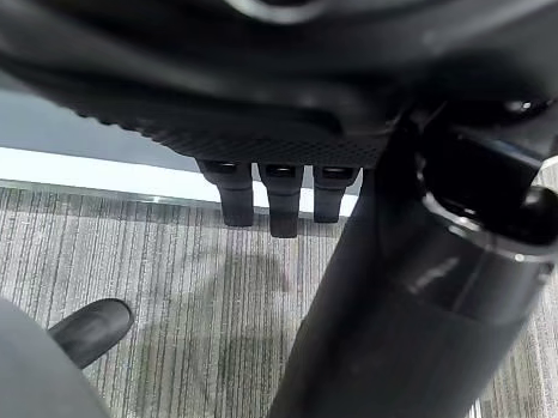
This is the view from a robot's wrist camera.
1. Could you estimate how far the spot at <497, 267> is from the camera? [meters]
0.056 m
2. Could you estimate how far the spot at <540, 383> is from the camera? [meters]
0.716 m
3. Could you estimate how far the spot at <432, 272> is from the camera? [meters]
0.060 m
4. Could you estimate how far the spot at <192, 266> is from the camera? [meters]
0.631 m
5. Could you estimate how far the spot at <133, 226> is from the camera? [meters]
0.629 m
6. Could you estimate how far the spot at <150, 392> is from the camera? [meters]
0.566 m
